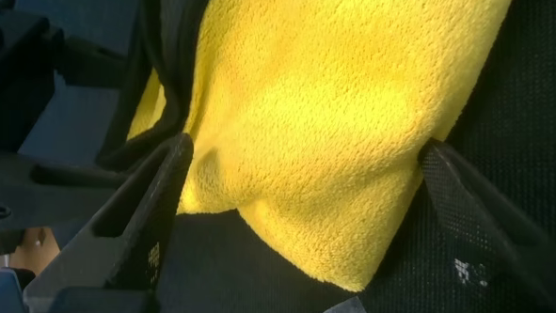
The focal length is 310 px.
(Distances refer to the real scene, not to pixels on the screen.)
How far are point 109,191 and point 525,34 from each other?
0.549 ft

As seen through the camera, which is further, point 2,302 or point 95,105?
point 2,302

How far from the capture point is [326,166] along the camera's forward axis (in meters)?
0.11

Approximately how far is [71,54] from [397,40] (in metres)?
0.17

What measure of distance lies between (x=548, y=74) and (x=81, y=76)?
229 millimetres

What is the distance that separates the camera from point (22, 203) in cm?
11.0

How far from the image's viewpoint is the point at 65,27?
33.3 centimetres

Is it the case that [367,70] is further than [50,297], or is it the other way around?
[367,70]

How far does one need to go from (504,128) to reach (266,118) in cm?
9.1

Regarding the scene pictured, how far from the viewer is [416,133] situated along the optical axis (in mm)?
105

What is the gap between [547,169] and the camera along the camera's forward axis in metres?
0.11

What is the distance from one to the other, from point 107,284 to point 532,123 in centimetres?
14.1

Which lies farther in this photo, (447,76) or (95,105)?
(95,105)

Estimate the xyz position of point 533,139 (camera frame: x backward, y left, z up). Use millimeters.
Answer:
(-108, -92, 6)

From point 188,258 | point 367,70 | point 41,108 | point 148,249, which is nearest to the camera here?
point 148,249

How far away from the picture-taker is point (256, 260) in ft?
0.59

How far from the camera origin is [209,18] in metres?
0.14

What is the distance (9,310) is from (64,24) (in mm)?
326

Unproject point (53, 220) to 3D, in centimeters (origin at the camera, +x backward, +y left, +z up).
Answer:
(-11.7, 8.7, -2.5)

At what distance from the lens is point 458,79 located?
0.332 ft

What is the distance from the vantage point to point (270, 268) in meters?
0.17

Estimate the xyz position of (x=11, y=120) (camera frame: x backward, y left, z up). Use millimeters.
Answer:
(-143, 126, 17)

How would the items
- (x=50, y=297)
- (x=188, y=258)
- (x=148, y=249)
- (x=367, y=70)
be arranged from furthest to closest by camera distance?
(x=188, y=258) → (x=367, y=70) → (x=148, y=249) → (x=50, y=297)
